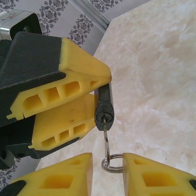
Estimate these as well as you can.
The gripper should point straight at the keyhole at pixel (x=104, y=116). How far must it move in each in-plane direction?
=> Left by 0.2 cm; up by 0.7 cm.
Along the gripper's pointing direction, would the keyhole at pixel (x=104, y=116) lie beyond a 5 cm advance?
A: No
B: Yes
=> A
